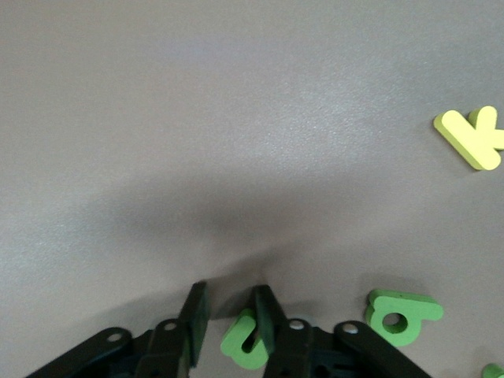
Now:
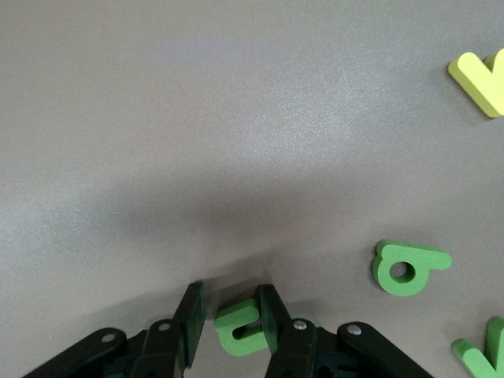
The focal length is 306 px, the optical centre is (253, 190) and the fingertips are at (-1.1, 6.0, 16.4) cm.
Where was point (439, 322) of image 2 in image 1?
[434, 370]
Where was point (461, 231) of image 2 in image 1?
[452, 280]
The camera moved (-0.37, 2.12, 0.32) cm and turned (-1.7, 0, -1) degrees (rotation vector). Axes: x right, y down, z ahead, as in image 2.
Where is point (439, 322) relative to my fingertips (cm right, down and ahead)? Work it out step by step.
Same point in image 1: (434, 370)
Lens distortion: small
Without the rotation = (434, 370) rotated by (1.7, 0, 1) degrees = (428, 361)
Disparity in y = 361 - 322 = 39 px
Pixels from centre = 361 - 190 = 171 px
Depth = (focal length * move down - pixels from centre * move ahead) / disparity = (306 * 2.12 - 171 * 0.32) / 39 = (648.72 - 54.72) / 39 = 594 / 39 = 15.2 cm
Right of the camera ~ 9.4 cm
Down from the camera ~ 6.7 cm
Offset = (right, down, depth) - fingertips = (9.4, 6.7, 15.2) - (-1.1, 6.0, 16.4) = (10.5, 0.7, -1.2) cm
Would closing now pinch that exact spot? no
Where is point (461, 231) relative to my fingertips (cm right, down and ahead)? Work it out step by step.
Same point in image 1: (452, 280)
Lens distortion: small
Without the rotation = (452, 280) rotated by (1.7, 0, 1) degrees = (449, 274)
Disparity in y = 274 - 231 = 43 px
Pixels from centre = 274 - 190 = 84 px
Depth = (focal length * move down - pixels from centre * move ahead) / disparity = (306 * 2.12 - 84 * 0.32) / 43 = (648.72 - 26.88) / 43 = 621.84 / 43 = 14.5 cm
Right of the camera ~ 10.0 cm
Down from the camera ~ 2.0 cm
Offset = (right, down, depth) - fingertips = (10.0, 2.0, 14.5) - (-1.1, 6.0, 16.4) = (11.1, -4.0, -1.9) cm
Would closing now pinch that exact spot? no
